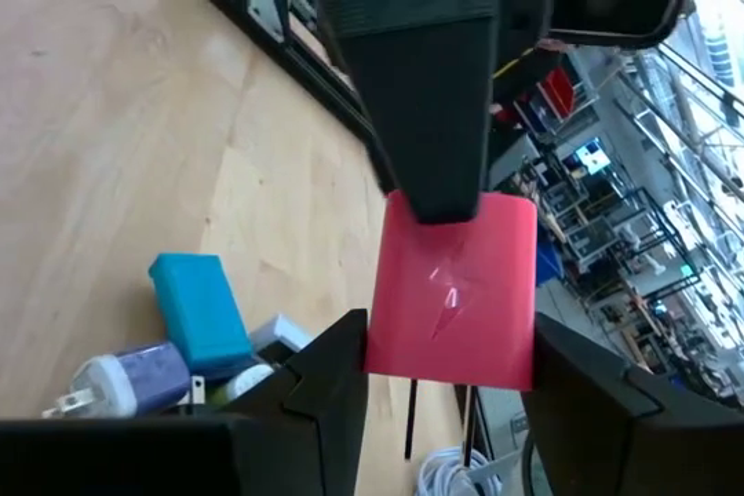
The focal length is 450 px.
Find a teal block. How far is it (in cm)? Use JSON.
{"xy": [200, 310], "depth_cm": 22.5}
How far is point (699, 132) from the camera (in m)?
4.543
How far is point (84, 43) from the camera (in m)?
0.297
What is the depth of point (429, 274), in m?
0.083
